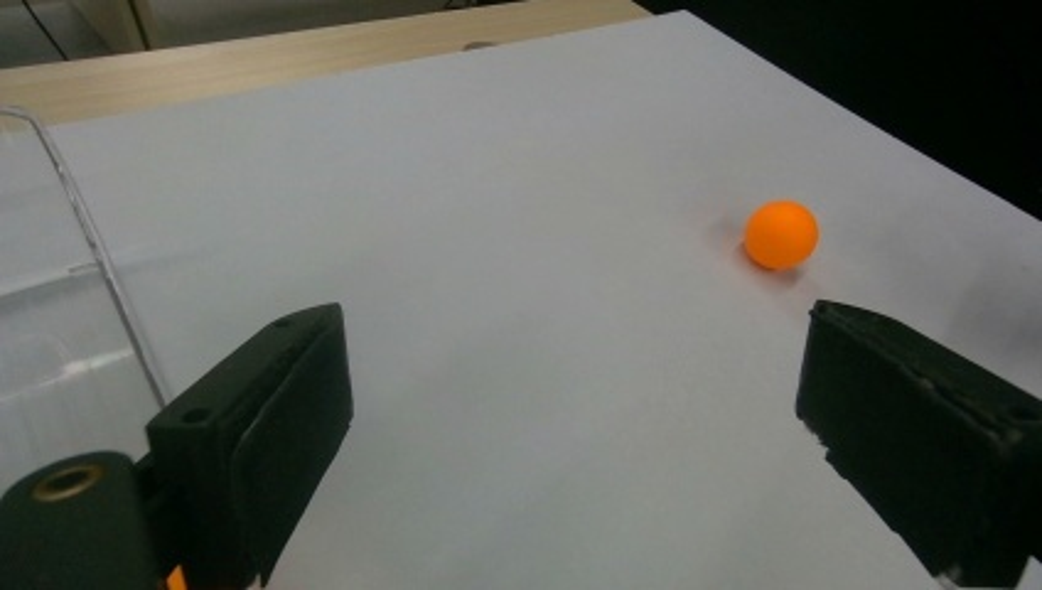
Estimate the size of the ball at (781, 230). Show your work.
Actual size: about 4.1 cm
Opposite edges: (781, 200), (781, 271)
Size in pixels = 271 - 200 = 71 px
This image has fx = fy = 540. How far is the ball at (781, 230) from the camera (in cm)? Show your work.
Distance from the camera = focal length * actual size / size in pixels = 540 * 4.1 / 71 = 31.2 cm
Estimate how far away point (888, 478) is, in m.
0.066
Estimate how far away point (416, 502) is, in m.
0.198
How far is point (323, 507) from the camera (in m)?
0.190
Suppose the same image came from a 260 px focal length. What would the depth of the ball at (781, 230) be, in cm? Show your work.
Distance from the camera = focal length * actual size / size in pixels = 260 * 4.1 / 71 = 15.0 cm
